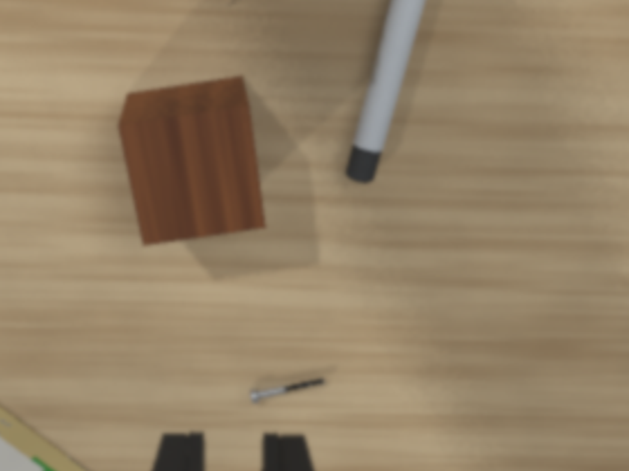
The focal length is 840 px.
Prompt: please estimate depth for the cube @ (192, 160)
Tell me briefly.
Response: About 0.223m.

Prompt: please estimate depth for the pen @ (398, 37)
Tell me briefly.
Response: About 0.244m.

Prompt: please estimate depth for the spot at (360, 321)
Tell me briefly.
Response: About 0.289m.

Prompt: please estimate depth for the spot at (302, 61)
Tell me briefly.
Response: About 0.252m.

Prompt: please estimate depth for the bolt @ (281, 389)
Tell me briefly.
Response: About 0.292m.

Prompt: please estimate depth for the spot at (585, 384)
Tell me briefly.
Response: About 0.312m.

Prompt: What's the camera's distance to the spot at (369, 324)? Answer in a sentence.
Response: I'd estimate 0.290m.

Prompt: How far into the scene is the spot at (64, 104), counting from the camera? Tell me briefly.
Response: Maybe 0.247m.

